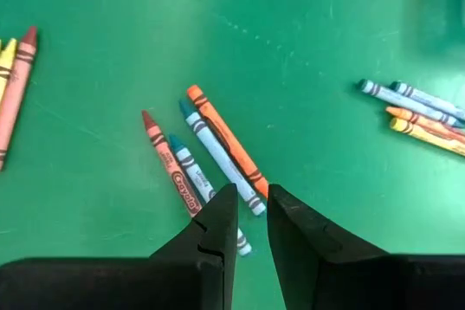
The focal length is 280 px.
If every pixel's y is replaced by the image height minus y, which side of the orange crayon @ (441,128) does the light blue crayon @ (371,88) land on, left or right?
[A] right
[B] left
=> B
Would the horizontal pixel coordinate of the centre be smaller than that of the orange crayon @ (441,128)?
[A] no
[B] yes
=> B
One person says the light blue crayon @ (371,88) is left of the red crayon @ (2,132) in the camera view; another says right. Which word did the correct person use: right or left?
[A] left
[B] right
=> B
